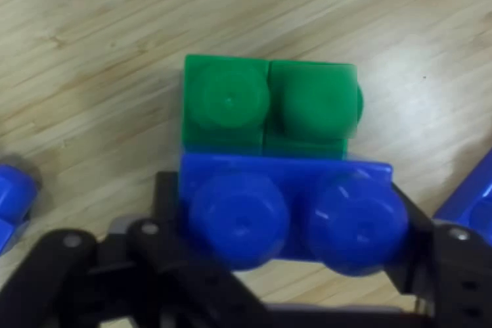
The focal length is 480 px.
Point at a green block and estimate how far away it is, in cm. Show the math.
Pixel: (225, 81)
Opposite edges: (183, 102), (269, 107)
Span in the image = sqrt((269 - 183)^2 + (107 - 102)^2) = 86 px
Actual span ≈ 2.9 cm
Distance = focal length * actual span / span in the image = 480 * 2.9 / 86 = 16.2 cm
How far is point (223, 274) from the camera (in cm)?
9.6
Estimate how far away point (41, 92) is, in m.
0.25
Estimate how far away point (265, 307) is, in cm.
8.8
